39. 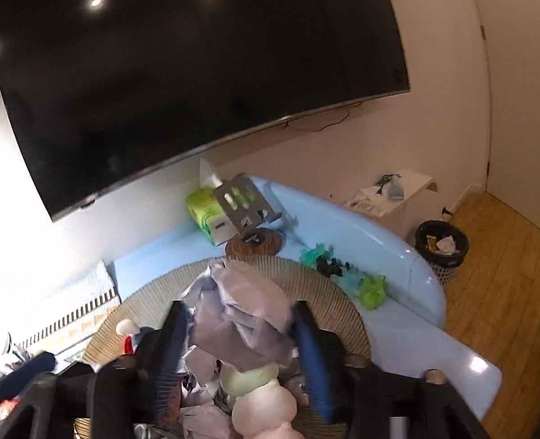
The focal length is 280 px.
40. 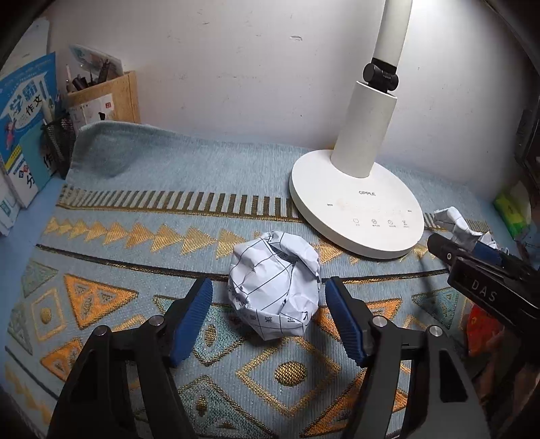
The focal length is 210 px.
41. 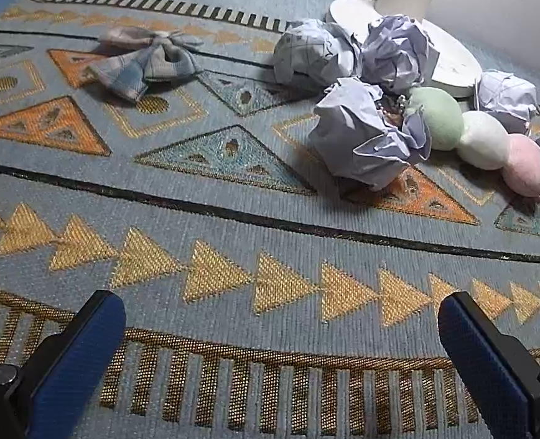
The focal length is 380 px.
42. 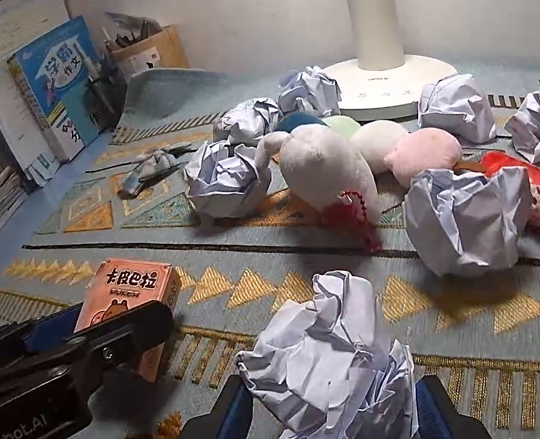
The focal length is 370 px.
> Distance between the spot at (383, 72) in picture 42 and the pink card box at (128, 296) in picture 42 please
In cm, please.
30.6 cm
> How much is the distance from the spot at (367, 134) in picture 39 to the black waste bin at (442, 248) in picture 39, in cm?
68.0 cm
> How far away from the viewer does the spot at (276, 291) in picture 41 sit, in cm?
14.2 cm
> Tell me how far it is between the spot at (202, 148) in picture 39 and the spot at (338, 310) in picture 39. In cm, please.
31.8 cm
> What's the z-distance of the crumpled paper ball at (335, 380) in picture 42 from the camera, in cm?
9.4 cm
